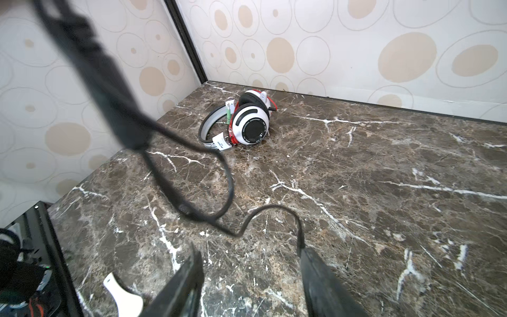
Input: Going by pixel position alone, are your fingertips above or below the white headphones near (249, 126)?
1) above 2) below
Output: 2) below
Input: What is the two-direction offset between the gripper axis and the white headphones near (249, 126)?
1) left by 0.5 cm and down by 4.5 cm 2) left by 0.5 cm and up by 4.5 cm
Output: 1) left by 0.5 cm and down by 4.5 cm
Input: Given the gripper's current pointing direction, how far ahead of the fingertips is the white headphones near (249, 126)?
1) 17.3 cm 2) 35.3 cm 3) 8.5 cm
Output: 2) 35.3 cm
